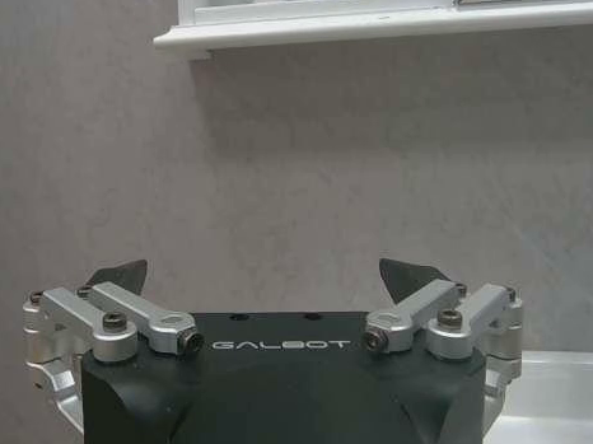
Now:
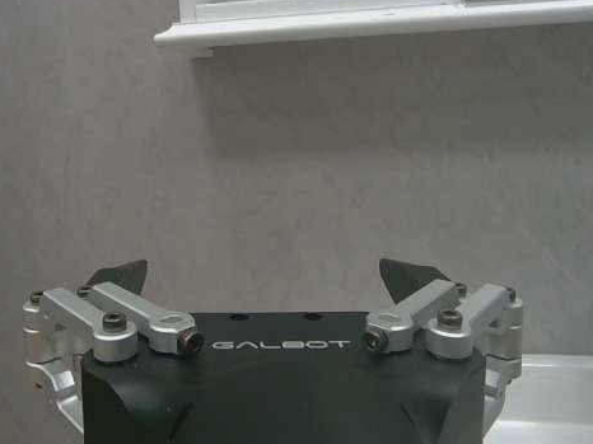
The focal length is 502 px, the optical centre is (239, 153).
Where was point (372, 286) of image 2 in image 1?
[369, 286]
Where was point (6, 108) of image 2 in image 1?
[7, 110]
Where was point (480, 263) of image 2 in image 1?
[473, 262]
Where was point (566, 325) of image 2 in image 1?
[558, 322]
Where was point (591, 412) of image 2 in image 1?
[581, 407]
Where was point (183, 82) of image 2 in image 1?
[182, 83]
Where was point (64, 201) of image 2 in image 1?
[64, 201]
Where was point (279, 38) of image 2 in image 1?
[276, 41]
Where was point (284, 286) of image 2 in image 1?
[281, 285]
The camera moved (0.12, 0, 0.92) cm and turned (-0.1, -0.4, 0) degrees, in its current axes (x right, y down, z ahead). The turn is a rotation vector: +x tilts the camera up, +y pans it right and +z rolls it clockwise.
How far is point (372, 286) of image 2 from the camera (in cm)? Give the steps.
In image 1: (369, 286)
Lens distortion: small
Corrected for the turn = (369, 286) rotated by (0.1, 0.4, 0) degrees = (373, 285)
Shift in x = 373 - 372 = 1 px, too small to triangulate
Depth: about 58.2 cm
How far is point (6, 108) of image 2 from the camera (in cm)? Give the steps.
In image 1: (7, 110)
Lens distortion: small
Corrected for the turn = (7, 110) rotated by (0.1, 0.4, 0) degrees = (11, 109)
Shift in x = 11 - 6 = 5 px, too small to triangulate
Depth: about 63.7 cm
